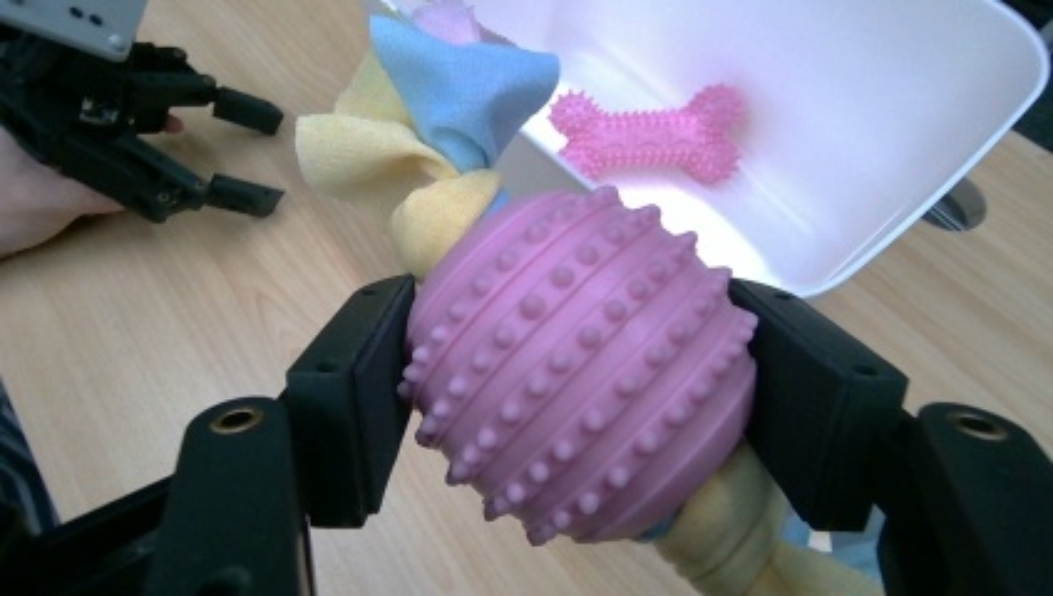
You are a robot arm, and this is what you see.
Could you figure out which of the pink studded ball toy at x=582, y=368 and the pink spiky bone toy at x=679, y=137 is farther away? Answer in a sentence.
Of the pink studded ball toy at x=582, y=368 and the pink spiky bone toy at x=679, y=137, the one farther from the camera is the pink spiky bone toy.
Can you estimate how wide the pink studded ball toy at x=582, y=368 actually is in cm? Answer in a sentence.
The real width of the pink studded ball toy at x=582, y=368 is roughly 5.0 cm.
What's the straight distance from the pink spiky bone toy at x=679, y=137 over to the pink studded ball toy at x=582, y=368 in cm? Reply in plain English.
Straight-line distance, the pink spiky bone toy at x=679, y=137 to the pink studded ball toy at x=582, y=368: 27.9 cm.
